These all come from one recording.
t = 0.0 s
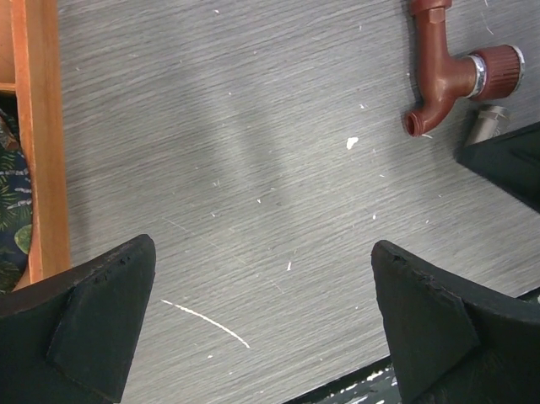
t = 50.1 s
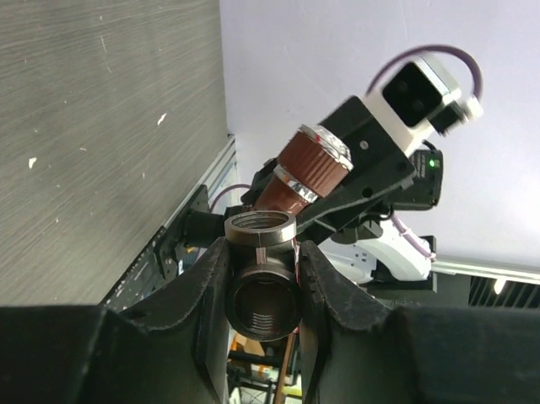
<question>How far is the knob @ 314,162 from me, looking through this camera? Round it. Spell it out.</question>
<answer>twenty-one centimetres</answer>
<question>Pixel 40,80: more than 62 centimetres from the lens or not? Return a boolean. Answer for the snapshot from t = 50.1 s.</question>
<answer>false</answer>
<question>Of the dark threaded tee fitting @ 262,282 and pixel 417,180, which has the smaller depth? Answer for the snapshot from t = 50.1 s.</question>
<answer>the dark threaded tee fitting @ 262,282</answer>
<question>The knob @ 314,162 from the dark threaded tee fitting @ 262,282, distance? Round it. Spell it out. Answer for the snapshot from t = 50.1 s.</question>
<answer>eleven centimetres</answer>
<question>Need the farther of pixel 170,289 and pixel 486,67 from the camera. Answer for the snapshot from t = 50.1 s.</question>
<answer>pixel 486,67</answer>
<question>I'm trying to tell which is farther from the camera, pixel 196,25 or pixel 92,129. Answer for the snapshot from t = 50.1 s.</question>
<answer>pixel 196,25</answer>
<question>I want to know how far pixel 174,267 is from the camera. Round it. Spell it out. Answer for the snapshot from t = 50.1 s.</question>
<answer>fifty-nine centimetres</answer>
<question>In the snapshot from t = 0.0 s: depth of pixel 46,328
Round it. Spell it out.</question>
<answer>eight centimetres</answer>
